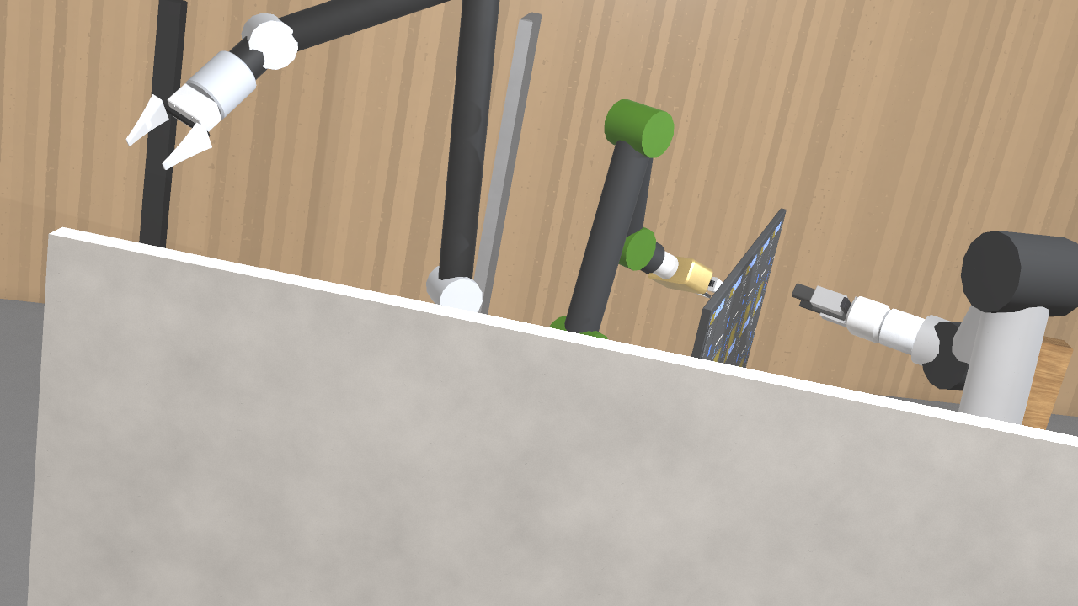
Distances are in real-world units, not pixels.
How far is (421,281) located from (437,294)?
270.2cm

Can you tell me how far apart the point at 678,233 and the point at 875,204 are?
829 mm

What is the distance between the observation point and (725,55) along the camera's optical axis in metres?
4.509

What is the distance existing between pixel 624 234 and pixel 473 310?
317 mm

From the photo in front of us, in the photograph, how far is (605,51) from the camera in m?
4.427

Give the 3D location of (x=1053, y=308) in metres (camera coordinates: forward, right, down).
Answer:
(1.281, 0.555, 0.006)

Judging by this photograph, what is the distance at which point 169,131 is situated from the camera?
343.5cm

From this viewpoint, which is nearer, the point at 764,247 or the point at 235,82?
the point at 764,247

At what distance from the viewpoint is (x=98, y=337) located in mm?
829

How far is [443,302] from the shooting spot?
75.47 inches

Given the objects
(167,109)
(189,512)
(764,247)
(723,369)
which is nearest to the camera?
(723,369)

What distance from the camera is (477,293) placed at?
1.933 metres

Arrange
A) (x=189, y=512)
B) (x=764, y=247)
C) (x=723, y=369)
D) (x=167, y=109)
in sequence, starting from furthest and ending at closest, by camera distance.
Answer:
(x=167, y=109) > (x=764, y=247) > (x=189, y=512) > (x=723, y=369)

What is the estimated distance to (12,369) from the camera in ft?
12.546

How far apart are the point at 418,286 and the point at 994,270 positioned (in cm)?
347.7

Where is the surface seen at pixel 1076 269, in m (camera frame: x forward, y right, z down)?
(1.268, 0.574, -0.036)

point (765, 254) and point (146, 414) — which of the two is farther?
point (765, 254)

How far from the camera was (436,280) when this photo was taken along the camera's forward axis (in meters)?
1.945

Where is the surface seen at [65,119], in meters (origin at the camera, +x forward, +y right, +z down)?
(4.184, -1.669, -0.649)

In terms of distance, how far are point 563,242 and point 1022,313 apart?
341.8cm

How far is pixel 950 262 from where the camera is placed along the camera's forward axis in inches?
195.88

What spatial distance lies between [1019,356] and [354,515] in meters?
0.786

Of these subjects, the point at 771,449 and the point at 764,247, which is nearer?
the point at 771,449
